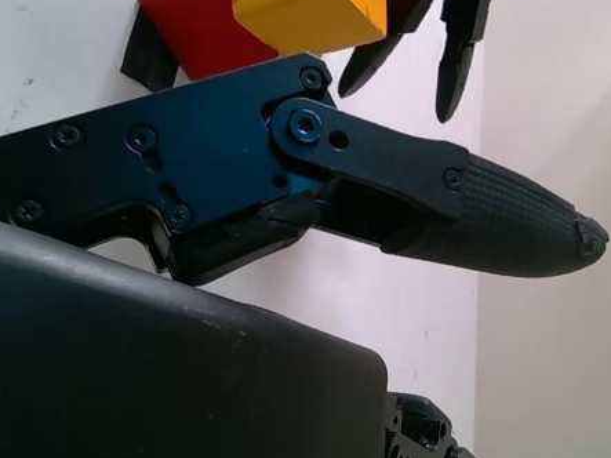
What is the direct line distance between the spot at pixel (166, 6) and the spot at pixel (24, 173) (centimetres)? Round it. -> roughly 19 cm
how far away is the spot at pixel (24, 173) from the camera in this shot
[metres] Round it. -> roughly 0.08 m
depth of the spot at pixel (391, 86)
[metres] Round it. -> roughly 0.49 m
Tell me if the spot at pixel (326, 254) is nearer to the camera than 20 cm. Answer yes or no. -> no
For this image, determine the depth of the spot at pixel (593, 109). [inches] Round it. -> roughly 25 in
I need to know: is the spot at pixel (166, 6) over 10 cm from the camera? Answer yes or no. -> yes
